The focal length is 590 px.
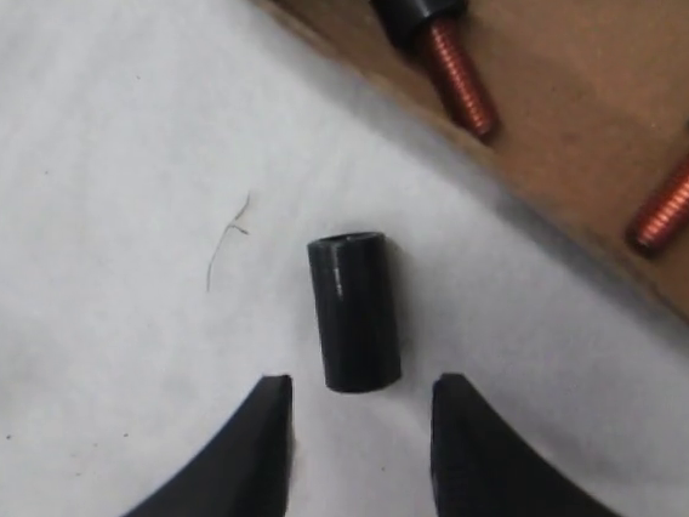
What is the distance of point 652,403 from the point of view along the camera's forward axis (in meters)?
0.145

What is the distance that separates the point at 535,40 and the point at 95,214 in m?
0.120

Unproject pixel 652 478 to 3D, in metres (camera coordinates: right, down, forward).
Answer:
(0.076, 0.054, 0.148)

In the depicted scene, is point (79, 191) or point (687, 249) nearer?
point (687, 249)

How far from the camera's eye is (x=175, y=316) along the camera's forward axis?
164 mm

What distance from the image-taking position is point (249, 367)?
0.534 feet

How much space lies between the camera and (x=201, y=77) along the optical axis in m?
0.152

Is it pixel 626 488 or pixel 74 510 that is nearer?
pixel 626 488

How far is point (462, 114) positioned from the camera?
132 mm

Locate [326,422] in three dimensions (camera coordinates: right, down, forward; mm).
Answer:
(-5, 44, 161)

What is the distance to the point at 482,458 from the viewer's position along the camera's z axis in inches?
3.06

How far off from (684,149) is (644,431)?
0.068 m

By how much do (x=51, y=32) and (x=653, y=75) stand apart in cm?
14.9

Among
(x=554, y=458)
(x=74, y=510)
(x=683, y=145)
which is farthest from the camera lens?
(x=74, y=510)

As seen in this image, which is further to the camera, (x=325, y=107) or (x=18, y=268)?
(x=18, y=268)

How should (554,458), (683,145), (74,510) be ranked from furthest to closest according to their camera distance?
(74,510) > (554,458) > (683,145)

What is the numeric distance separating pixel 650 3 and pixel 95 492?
191 millimetres

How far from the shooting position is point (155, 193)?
159mm

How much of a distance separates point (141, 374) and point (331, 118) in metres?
0.088

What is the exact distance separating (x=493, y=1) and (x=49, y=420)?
0.163 meters

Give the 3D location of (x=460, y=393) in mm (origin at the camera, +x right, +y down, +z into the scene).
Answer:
(19, 22, 99)

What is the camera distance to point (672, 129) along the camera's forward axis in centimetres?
13.1

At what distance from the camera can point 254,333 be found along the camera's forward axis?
6.33 inches
